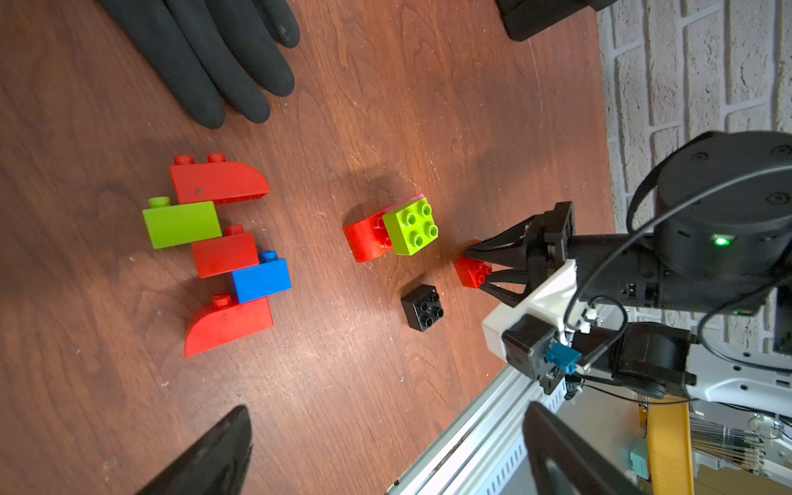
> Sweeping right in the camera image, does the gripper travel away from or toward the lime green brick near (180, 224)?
away from
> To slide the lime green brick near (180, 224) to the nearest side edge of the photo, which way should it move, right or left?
left
